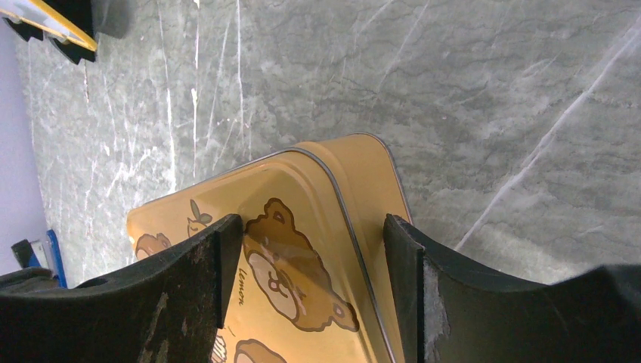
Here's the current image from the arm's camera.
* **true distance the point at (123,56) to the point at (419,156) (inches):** 12.4
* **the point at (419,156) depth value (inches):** 6.5
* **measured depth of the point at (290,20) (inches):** 7.6
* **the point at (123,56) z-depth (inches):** 12.7
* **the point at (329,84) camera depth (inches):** 7.4
